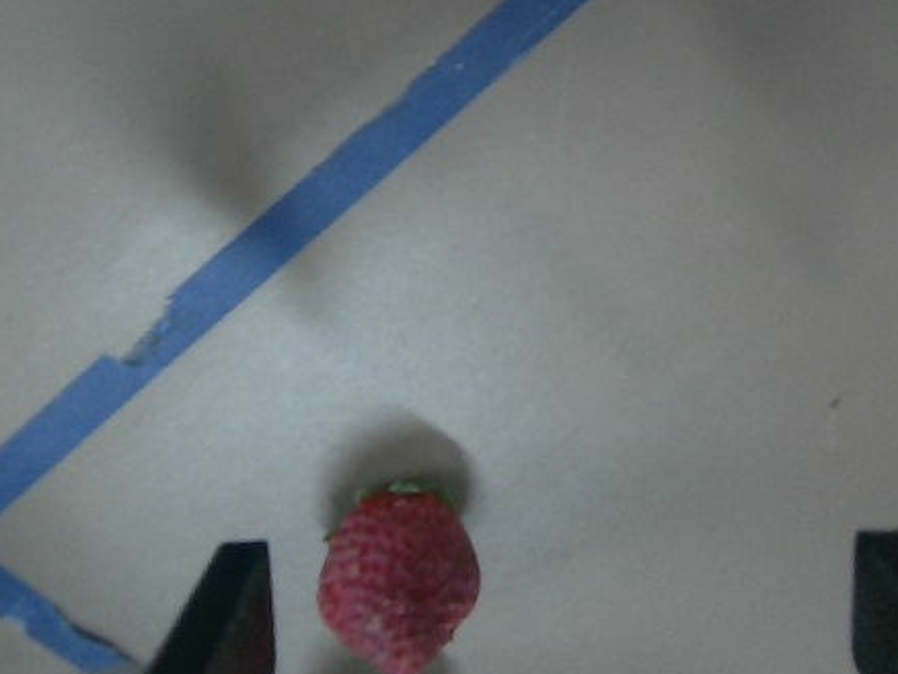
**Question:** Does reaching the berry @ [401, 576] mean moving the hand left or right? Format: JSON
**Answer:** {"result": "left"}

